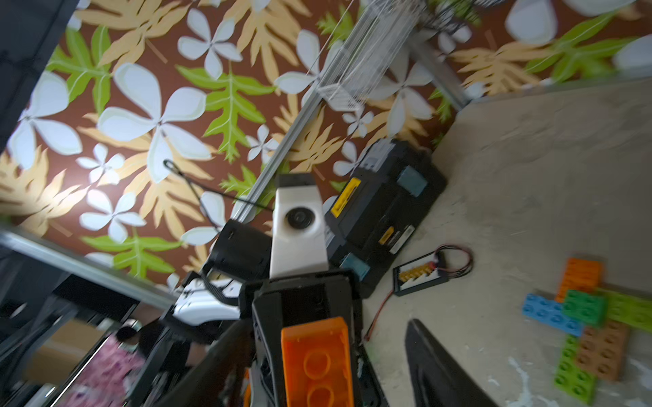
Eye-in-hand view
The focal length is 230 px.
Is the pinwheel at (586, 317) positioned to the left or right of the gripper in this frame? Format: JSON Answer: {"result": "right"}
How far forward, along the gripper's axis, is the pinwheel at (586, 317) from the tips of the jaws? Measure in m. Roughly is fine. Format: JSON Answer: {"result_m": 0.13}
